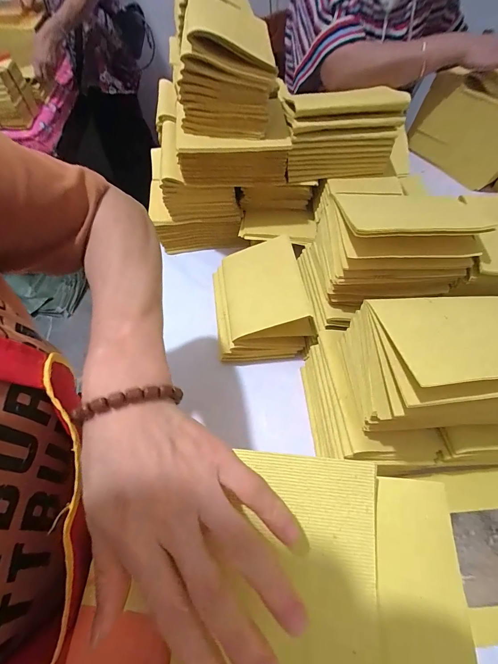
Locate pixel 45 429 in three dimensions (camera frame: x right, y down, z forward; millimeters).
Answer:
(-126, 61, 203)

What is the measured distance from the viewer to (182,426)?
18.7cm

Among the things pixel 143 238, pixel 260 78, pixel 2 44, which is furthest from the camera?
pixel 2 44

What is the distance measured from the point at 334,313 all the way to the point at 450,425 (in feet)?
0.61

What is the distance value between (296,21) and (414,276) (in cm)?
78.0

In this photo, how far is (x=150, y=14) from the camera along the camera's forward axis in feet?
4.72

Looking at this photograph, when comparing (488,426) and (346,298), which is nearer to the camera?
(488,426)

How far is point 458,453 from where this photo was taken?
14.27 inches

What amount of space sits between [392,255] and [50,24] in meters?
1.46

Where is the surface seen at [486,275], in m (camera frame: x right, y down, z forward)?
(0.292, -0.070, 0.402)

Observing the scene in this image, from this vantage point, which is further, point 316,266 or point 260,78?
point 316,266

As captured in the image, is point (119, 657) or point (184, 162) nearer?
point (119, 657)

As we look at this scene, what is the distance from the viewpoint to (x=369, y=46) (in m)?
0.65

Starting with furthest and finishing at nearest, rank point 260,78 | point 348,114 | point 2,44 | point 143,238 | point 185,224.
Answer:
point 2,44 → point 185,224 → point 348,114 → point 260,78 → point 143,238

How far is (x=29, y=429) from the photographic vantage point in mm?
192

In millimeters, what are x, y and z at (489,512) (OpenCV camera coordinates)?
(290, 217, 394)

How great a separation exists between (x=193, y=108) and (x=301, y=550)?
50.2 centimetres

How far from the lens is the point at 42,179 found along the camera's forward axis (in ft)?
0.73

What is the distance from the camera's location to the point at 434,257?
1.256ft

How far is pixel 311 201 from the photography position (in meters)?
0.57

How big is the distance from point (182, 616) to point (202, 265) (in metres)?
0.54

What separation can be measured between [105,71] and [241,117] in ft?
3.68

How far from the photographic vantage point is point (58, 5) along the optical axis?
1.10 m
